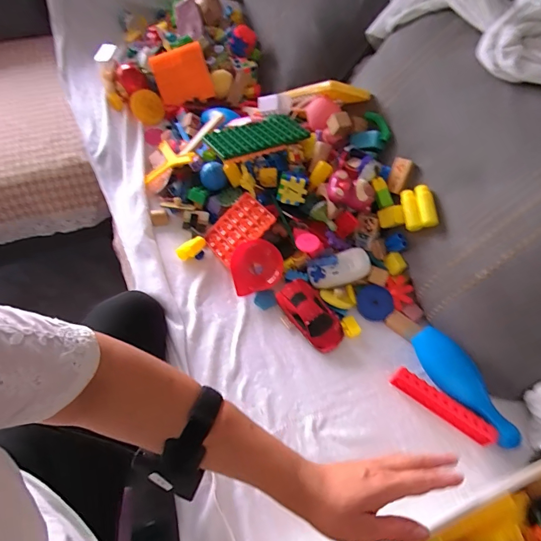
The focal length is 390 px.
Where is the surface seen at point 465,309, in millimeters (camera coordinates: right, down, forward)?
(302, 60, 606)

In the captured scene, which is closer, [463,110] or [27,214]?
[463,110]

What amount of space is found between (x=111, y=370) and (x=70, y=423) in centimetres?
6.4

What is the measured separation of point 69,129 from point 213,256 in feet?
1.612

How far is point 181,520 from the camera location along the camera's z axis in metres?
0.528

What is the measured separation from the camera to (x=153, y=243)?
2.410ft

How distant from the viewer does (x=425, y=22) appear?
0.726 meters

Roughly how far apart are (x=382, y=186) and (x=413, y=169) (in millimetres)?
58

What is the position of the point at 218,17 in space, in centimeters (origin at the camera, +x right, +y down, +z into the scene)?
(-13.8, -67.5, 104.4)

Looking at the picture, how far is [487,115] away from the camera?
2.003ft

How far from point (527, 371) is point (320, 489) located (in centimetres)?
42.2

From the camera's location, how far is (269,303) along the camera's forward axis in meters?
0.687

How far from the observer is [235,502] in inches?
20.66

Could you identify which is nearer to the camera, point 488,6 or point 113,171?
point 488,6

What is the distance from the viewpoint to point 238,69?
94.6cm

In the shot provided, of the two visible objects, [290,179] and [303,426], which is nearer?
[303,426]

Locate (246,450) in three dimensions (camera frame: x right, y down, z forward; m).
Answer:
(-0.022, 0.165, 0.359)

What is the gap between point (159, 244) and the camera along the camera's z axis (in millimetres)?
761

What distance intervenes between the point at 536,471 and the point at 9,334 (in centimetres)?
49.9

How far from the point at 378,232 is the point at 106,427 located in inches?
20.70

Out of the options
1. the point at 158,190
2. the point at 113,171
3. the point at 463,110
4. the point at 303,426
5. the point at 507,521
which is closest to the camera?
the point at 507,521

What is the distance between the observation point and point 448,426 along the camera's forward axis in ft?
1.966

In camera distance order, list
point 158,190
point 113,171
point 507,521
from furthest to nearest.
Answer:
1. point 113,171
2. point 158,190
3. point 507,521
